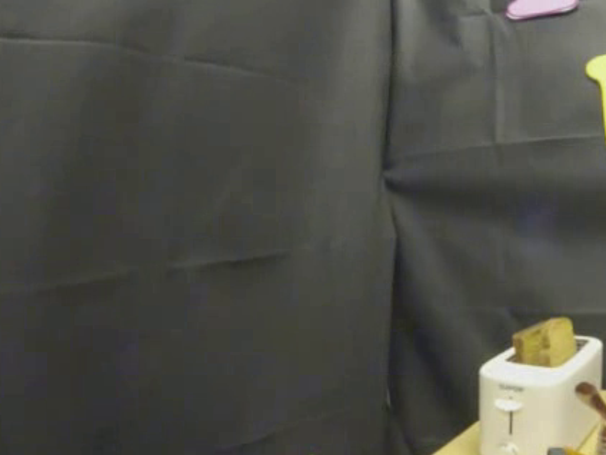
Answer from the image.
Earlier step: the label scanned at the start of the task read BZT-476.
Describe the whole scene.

A dark, creased cloth fills most of the view as a backdrop. At the lower right, a white toaster holding bread stands on a light wooden-looking surface, with a brown object partly in view beside it. Near the upper right are parts of a purple or pink object and a yellow-green one.

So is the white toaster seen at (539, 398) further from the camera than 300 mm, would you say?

Yep.

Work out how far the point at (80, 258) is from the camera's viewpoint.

Estimated at 615 mm.

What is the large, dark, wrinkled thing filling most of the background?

A dark cloth or curtain

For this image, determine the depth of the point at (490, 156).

It's 936 mm away.

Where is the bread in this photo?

The bread is sticking out of the top slot of the white toaster.

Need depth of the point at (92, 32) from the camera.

Maybe 616 mm.

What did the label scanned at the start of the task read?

The scanned label read BZT-476.

